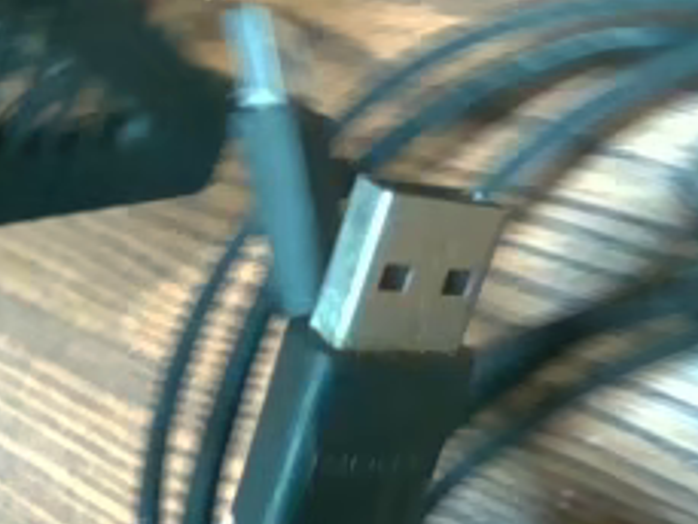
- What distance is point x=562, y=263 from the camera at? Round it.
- 15 cm.
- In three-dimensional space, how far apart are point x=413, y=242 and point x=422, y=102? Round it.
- 8 cm.
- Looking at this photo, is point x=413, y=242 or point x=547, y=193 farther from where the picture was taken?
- Point x=547, y=193.
